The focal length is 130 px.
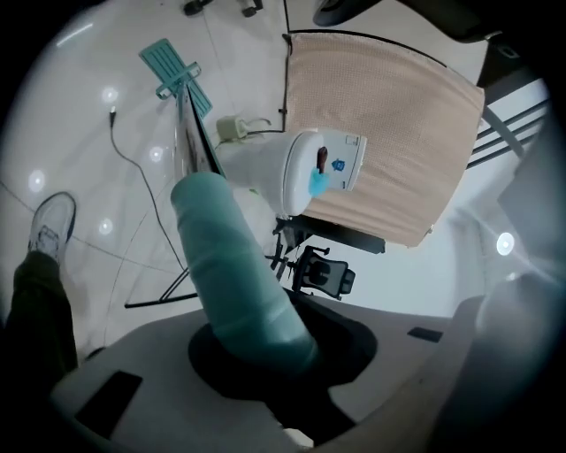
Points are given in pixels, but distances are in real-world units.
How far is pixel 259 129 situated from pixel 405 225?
1864 mm

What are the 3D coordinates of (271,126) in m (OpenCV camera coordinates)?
(-0.098, -0.851, 1.003)

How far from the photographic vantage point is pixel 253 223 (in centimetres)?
116.8

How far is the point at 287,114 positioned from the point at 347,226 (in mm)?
1386

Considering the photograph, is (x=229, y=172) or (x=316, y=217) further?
(x=316, y=217)

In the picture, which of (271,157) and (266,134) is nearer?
(271,157)

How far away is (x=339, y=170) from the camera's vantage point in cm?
72.3

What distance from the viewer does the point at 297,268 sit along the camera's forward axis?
1.606m

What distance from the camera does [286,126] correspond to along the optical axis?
1129 millimetres

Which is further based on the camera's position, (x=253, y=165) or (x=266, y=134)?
(x=266, y=134)

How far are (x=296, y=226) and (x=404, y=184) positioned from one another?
1324 millimetres

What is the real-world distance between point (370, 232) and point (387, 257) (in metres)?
1.370

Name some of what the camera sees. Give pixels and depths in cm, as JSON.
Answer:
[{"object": "beige screen", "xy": [379, 134], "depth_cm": 89.7}]

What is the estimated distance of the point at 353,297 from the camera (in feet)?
7.143

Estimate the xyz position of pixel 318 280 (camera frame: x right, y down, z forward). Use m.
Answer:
(0.501, 0.789, 1.764)

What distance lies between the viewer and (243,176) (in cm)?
53.3

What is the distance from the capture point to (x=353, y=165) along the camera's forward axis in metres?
0.676

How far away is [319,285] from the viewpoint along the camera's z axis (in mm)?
1749
